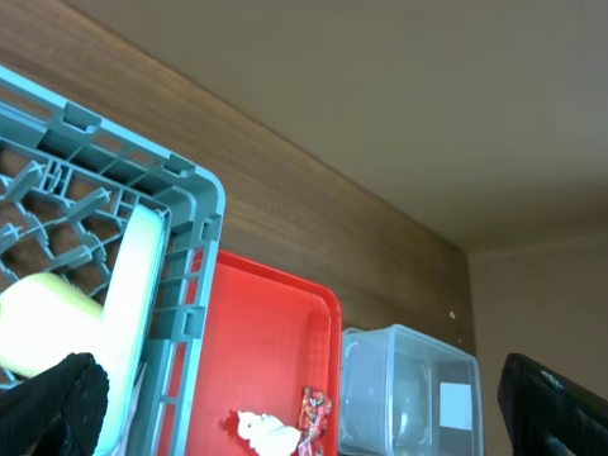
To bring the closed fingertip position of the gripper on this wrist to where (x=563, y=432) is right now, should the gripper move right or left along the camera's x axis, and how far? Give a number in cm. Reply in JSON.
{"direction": "right", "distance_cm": 4.8}

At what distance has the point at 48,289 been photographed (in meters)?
0.309

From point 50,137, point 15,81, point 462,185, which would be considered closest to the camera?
point 15,81

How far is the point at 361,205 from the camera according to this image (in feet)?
2.570

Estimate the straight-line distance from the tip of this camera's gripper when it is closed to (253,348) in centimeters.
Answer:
45.3

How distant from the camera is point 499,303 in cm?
102.0

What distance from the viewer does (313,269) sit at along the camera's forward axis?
64.6cm

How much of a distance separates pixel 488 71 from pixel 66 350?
52.6cm

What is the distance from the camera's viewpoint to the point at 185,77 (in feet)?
1.769

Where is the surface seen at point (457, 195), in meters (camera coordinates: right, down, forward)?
(0.302, -0.063, 0.807)

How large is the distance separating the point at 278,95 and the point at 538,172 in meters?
0.473

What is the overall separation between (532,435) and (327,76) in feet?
1.636

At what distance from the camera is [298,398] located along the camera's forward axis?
1.850ft

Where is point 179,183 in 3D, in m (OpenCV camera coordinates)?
(-0.129, -0.047, 0.426)

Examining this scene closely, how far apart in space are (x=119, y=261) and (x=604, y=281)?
3.244 ft

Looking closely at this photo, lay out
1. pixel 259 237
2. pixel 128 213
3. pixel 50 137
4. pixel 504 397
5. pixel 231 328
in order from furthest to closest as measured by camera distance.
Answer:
pixel 259 237, pixel 231 328, pixel 128 213, pixel 50 137, pixel 504 397

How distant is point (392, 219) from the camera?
2.813 feet

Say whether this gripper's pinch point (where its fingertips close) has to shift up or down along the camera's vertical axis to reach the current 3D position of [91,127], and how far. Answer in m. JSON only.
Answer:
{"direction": "up", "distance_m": 0.120}

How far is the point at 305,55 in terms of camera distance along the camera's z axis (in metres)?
0.490

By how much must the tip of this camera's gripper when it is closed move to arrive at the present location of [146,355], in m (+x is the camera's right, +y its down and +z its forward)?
(-0.153, 0.090, 0.304)

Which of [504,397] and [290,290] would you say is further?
[290,290]

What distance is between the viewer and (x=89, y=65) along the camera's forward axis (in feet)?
1.469

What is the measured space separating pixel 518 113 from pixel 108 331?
57.2 cm

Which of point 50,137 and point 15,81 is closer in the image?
point 15,81

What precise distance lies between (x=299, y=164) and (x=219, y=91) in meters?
0.175

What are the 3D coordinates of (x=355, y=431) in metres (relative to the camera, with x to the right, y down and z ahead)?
(0.074, 0.294, 0.592)

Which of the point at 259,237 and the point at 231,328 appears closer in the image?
the point at 231,328
